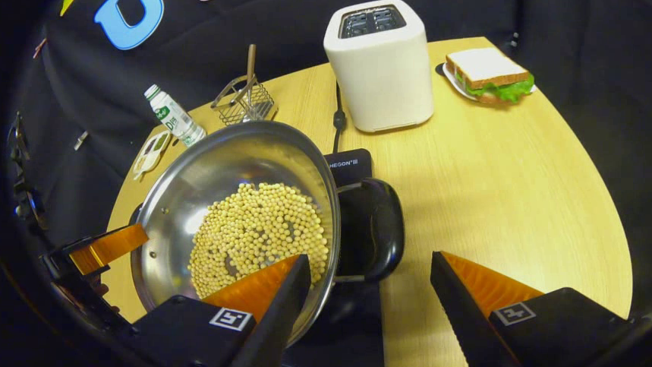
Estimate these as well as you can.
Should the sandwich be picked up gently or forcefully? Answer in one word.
Gently
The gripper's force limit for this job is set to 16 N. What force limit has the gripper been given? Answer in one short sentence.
The gripper's force limit is 16 N.
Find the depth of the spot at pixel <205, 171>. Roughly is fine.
304mm
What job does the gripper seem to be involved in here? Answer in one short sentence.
It seems to be handling a metal pan full of small, round, pale yellow pieces.
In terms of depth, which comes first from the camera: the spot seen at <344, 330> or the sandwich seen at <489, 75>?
The spot seen at <344, 330>
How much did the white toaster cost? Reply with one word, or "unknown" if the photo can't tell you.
Unknown
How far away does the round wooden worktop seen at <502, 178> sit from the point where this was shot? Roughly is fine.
243mm
